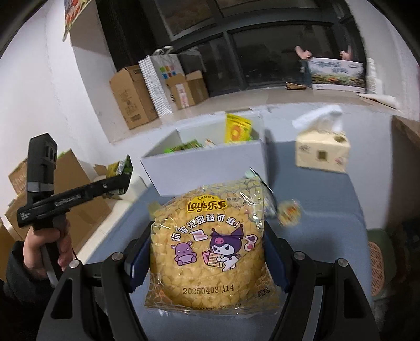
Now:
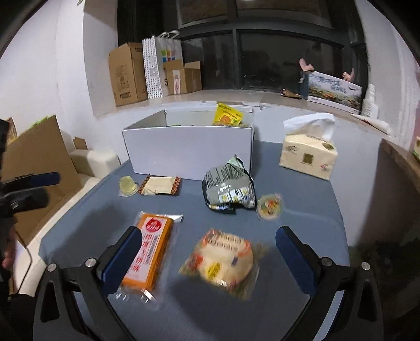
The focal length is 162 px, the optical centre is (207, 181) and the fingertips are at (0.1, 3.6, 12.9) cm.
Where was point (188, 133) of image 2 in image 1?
[204, 157]
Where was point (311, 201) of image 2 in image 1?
[330, 198]
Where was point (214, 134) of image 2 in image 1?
[227, 154]
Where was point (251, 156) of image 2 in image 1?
[265, 165]
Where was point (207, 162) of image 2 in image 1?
[224, 177]
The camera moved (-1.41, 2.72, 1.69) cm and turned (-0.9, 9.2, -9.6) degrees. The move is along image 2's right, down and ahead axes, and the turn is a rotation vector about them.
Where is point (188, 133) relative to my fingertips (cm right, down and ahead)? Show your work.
Same point in image 1: (204, 157)
Lens distortion: too large to triangulate
Depth by eye ≈ 28.2 cm
Right of the camera ≈ -3.4 cm
Down from the camera ≈ -8.5 cm
From the fingertips = (right, down, depth) − fingertips = (-3.4, -8.5, 28.2) − (0.1, 3.6, 12.9) = (-3.5, -12.1, 15.3) cm
Between the fingers? no
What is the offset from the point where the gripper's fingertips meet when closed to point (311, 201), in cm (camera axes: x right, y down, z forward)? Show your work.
Same point in image 1: (330, 198)
Lens distortion: too large to triangulate
Depth by eye ≈ 26.1 cm
Right of the camera ≈ 19.9 cm
Down from the camera ≈ 3.8 cm
From the fingertips = (right, down, depth) − fingertips = (19.9, 3.8, 26.1) − (0.1, 3.6, 12.9) = (19.8, 0.2, 13.2) cm
Between the fingers? no
